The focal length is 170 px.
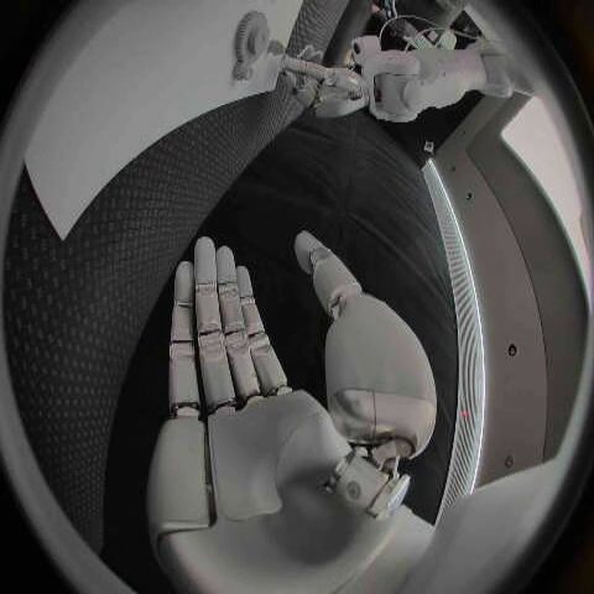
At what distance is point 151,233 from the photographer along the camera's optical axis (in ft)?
0.498

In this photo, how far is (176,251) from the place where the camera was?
221 millimetres

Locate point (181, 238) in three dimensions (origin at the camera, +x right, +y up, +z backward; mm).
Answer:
(-173, 73, -221)

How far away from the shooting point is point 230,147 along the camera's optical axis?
9.44 inches

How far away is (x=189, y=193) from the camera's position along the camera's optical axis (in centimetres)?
19.6

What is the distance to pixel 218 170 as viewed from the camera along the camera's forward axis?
0.239 meters

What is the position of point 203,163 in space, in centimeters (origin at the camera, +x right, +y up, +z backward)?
(-12.8, 15.4, -19.3)

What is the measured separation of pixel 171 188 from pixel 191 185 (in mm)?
41

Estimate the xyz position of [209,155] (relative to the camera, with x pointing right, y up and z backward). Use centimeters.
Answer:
(-12.2, 16.8, -19.6)

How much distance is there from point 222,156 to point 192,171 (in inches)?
2.99

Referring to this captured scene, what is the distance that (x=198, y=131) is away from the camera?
14.8 centimetres

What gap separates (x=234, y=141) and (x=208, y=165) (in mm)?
76

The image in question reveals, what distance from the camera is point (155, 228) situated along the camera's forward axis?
15.5 cm

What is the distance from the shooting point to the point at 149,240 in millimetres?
152

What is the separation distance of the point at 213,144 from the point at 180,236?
0.123m

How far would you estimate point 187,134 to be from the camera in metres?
0.134
